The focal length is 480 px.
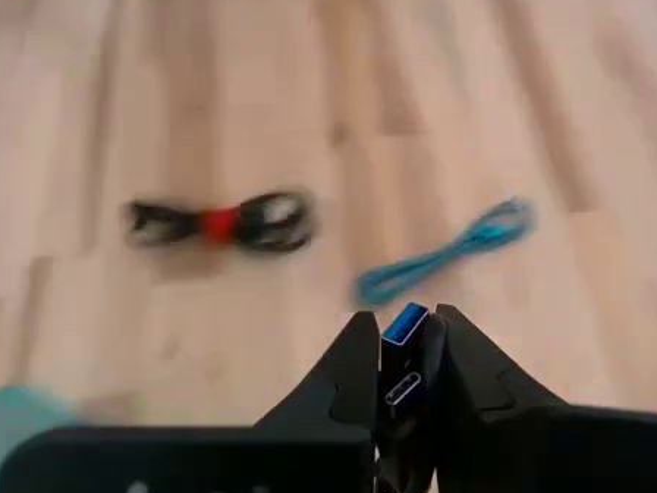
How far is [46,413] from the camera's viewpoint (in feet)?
0.789

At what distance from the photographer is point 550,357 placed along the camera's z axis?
32.5 cm

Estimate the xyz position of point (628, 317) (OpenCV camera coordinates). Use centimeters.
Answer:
(22.0, 5.2, 34.0)

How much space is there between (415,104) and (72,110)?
28.8 centimetres

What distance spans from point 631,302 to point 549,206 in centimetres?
9.4

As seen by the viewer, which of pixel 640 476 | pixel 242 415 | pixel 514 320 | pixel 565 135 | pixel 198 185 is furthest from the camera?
pixel 565 135

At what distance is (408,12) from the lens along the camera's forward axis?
0.459 m

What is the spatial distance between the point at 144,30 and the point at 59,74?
0.084 meters

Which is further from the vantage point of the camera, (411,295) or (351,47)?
(351,47)

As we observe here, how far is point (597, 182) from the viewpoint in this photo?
1.271 feet

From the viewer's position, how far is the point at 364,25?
44.9 cm

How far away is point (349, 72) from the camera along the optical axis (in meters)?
0.424

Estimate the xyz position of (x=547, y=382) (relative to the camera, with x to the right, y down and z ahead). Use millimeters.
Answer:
(150, 93, 318)

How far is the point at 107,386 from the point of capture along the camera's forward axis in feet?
0.999

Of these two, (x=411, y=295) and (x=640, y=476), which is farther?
(x=411, y=295)

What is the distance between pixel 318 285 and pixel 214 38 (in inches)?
10.07

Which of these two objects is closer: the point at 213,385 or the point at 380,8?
the point at 213,385

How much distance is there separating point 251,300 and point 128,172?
0.145 meters

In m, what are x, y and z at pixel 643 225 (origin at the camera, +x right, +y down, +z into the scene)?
(0.253, -0.017, 0.373)

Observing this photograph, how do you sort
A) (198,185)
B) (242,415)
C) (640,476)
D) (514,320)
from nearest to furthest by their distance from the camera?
1. (640,476)
2. (242,415)
3. (514,320)
4. (198,185)

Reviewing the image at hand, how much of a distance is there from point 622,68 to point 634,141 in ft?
0.284

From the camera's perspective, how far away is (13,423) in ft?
0.779

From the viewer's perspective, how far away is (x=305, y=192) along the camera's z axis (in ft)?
1.215
